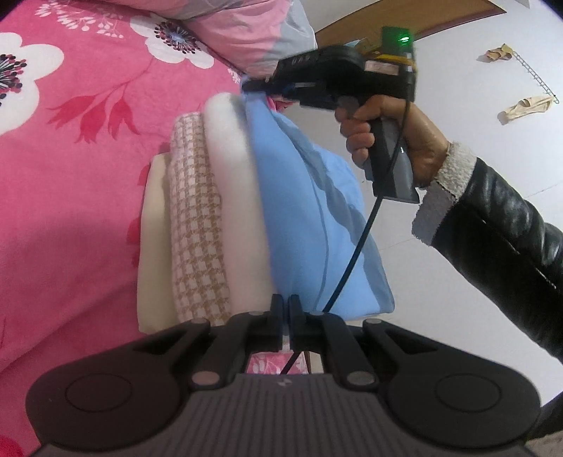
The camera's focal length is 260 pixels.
(1) Could you estimate how far the point at x=117, y=178 is from the camera? Roughly is fine. Answer in a sentence.
Solution: It's 274 millimeters away.
(2) Is the pink floral bedspread near x=69, y=175 farther from the camera than the blue garment near x=298, y=229, or is it the other way around? Answer in a sentence.
Solution: The pink floral bedspread sits farther back.
(3) Please determine whether the pink-and-grey quilt near x=253, y=31 is closer to the camera than the pale floor near x=441, y=298.
Solution: Yes
(4) Find the distance between the point at x=278, y=248 and the camera. Roughly is fine. Answer in a sentence.
Solution: I'd estimate 179 millimeters.
(5) Which is at less depth: the point at x=100, y=279 or the point at x=454, y=101? Tell me briefly.
Solution: the point at x=100, y=279
